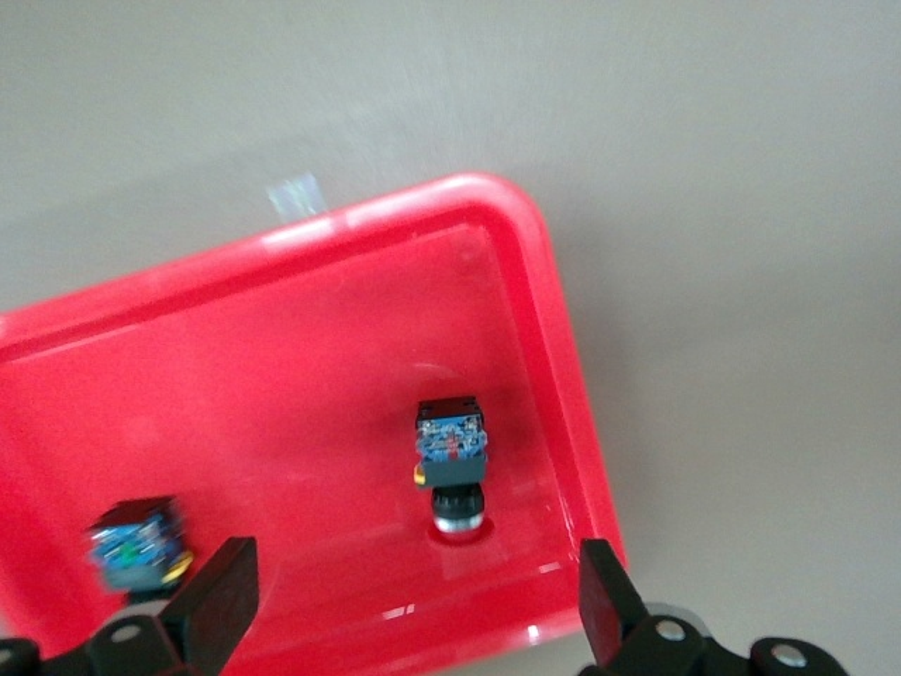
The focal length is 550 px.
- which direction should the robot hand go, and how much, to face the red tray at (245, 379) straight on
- left: 10.2 centimetres and up: 3.2 centimetres
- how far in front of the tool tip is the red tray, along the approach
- 13.1 centimetres
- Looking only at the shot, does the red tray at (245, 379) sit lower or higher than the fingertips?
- higher
